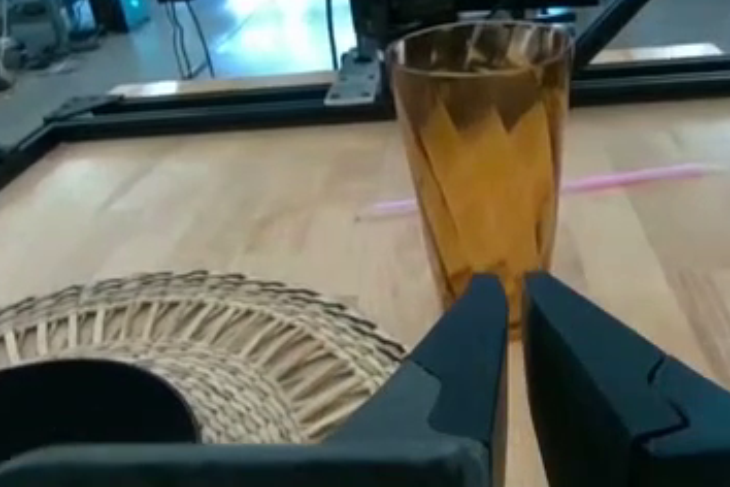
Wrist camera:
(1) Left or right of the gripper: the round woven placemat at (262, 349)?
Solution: left
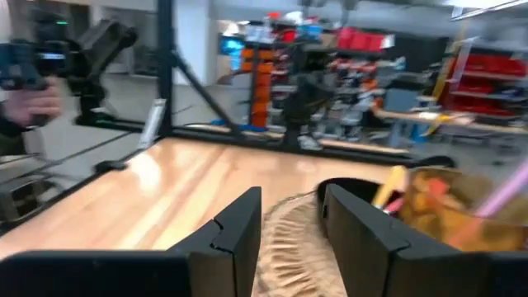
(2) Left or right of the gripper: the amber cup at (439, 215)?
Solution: right
